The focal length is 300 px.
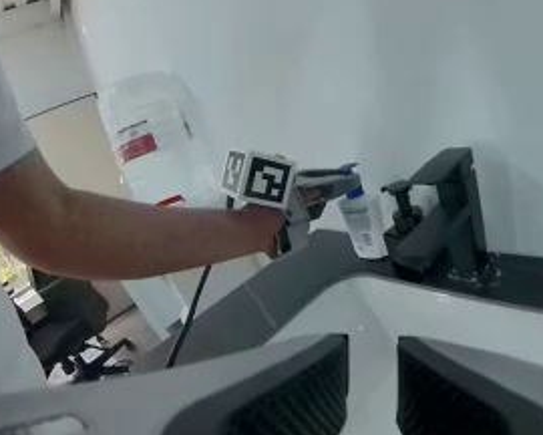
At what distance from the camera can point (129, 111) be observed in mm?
921

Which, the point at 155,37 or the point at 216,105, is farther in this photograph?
the point at 155,37

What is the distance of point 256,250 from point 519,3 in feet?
1.47

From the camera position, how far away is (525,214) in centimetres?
30.6

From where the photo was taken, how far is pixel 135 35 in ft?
3.84

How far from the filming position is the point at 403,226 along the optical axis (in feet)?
1.36

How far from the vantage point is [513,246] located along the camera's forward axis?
34.0 centimetres

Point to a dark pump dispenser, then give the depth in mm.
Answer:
(399, 192), 395 mm

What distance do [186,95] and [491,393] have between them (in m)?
1.07

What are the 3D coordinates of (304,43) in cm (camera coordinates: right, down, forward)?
(4.4, -30.1, 48.2)

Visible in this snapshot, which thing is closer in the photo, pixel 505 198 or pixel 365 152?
pixel 505 198

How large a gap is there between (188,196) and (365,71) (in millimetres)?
770

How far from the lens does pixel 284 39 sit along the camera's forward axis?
0.52 m

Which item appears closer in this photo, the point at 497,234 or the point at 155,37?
the point at 497,234

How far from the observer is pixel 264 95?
645mm

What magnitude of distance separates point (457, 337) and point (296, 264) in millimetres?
332

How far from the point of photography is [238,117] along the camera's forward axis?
77.5 centimetres

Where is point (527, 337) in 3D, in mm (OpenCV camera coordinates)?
(293, 158, 270)
